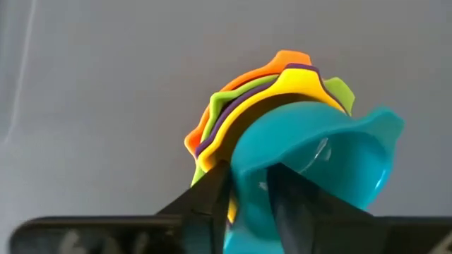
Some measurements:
Relative to the end effector, the teal cup at pixel <332, 155> falls on the right.
